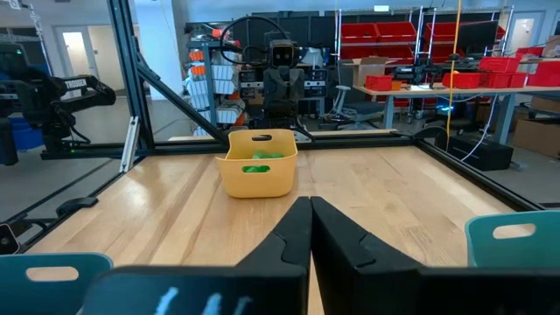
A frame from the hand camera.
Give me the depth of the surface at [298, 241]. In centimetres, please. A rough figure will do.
7 centimetres
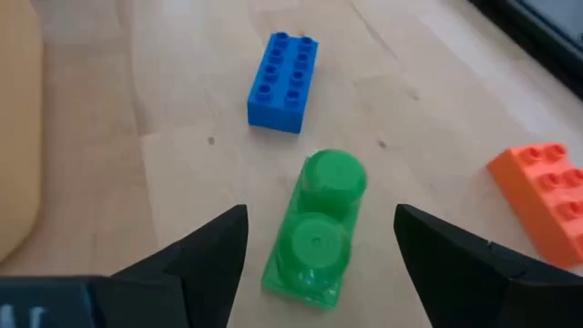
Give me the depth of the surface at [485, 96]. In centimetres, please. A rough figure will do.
20 centimetres
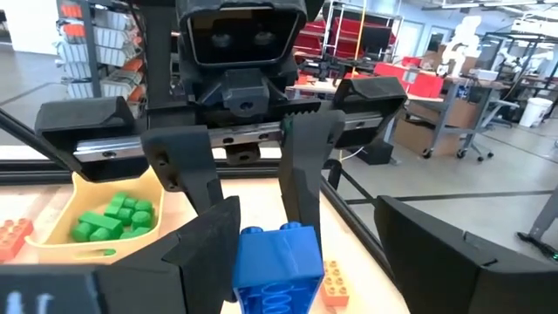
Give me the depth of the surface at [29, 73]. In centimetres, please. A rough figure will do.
362 centimetres
